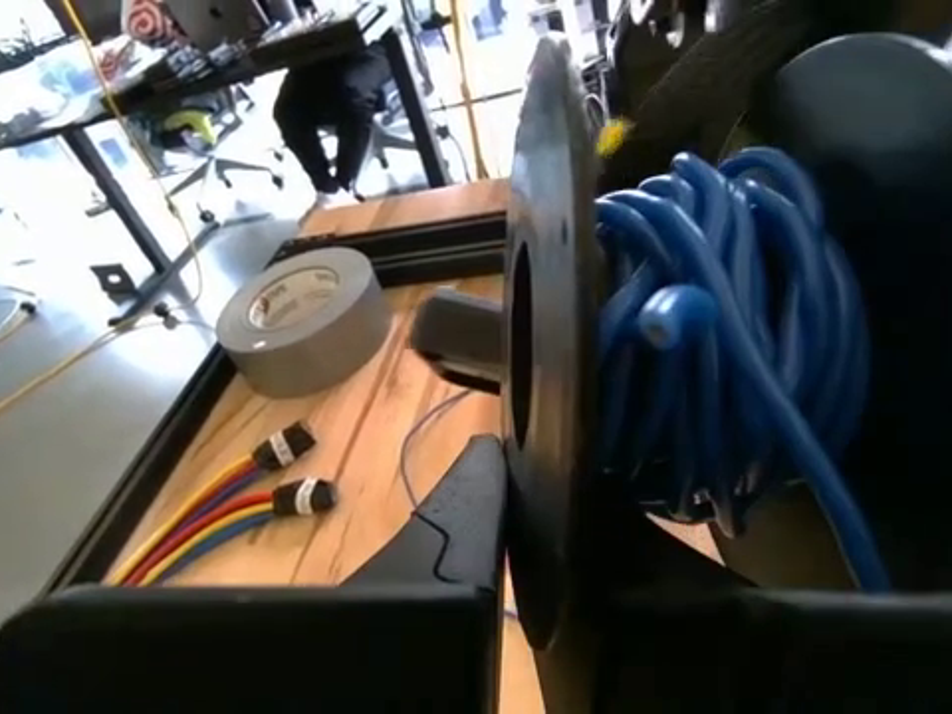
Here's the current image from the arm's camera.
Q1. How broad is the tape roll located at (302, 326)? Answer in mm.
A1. 128 millimetres

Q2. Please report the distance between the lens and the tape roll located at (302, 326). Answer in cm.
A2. 48.6 centimetres

